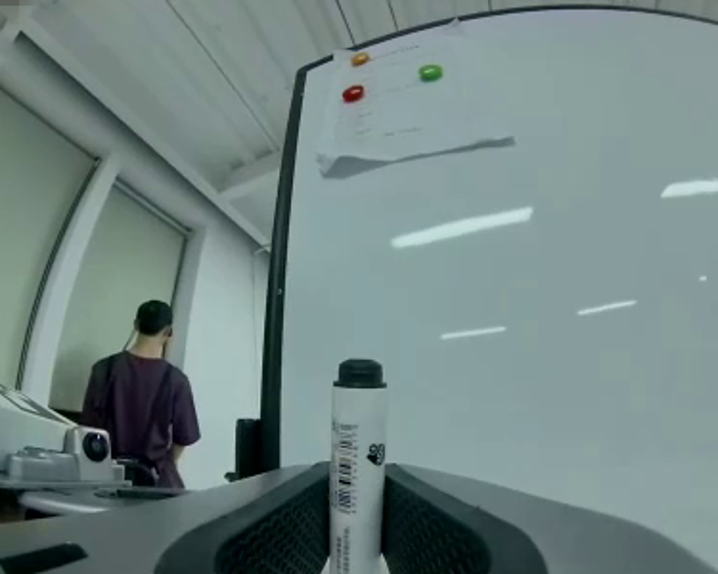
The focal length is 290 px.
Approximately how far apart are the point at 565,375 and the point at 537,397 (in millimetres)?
23

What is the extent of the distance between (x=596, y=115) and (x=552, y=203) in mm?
134

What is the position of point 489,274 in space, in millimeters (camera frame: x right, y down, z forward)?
(94, -10, 200)

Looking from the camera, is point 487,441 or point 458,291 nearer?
point 487,441

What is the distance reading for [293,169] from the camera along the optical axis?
33.0cm

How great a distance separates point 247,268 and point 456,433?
223.3 cm

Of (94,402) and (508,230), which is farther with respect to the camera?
(94,402)

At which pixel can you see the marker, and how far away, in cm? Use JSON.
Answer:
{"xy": [355, 521], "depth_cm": 7.5}

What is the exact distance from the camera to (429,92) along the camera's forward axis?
307 mm

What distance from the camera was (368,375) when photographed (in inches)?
3.32

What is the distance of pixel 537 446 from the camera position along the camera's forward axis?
144 mm

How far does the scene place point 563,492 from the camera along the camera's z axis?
0.126 m

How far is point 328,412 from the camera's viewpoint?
0.202m

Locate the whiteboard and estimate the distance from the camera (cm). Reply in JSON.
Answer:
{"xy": [605, 310], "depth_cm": 15.9}

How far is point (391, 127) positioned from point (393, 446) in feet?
1.016

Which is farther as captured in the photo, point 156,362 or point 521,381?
point 156,362

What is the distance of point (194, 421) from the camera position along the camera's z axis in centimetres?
102.0

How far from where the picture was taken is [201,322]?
1.675 metres

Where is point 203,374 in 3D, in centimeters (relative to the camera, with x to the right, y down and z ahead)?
(-95.3, 52.0, 159.2)
